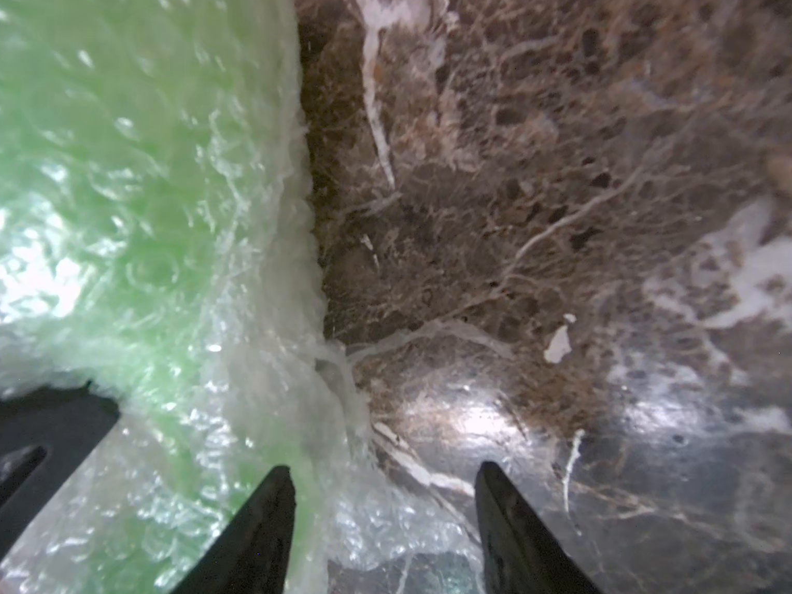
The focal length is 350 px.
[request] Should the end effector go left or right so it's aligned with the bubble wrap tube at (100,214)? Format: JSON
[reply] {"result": "left"}
